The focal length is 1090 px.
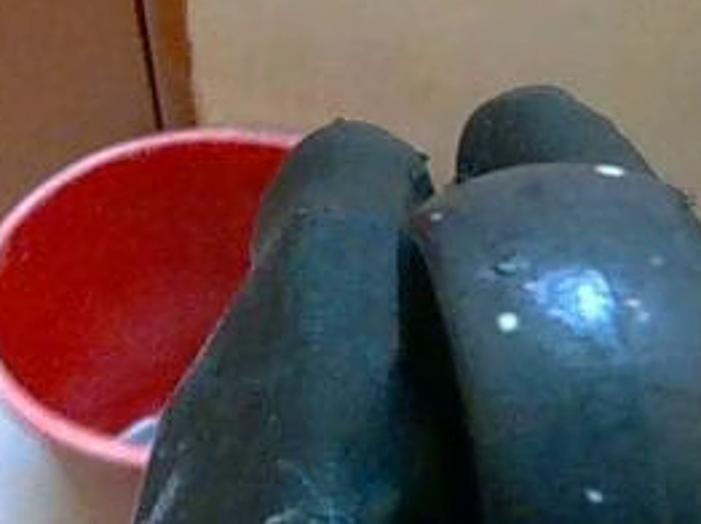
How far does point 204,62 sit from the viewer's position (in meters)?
0.720

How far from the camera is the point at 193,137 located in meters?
0.734

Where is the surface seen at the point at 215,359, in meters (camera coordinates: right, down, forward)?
(-0.008, 0.006, 0.065)

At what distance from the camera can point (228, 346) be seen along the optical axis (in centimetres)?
6.5

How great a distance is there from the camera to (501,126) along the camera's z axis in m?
0.081

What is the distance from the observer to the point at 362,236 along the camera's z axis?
0.069 meters

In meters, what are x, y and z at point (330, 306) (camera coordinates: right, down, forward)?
(-0.001, 0.002, 0.064)

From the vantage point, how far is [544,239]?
59 millimetres

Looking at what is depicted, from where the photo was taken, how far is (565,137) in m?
0.073

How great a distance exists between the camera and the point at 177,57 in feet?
2.375

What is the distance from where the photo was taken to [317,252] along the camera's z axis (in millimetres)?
67

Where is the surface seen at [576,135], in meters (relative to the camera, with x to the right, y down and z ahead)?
(0.016, -0.009, 0.074)
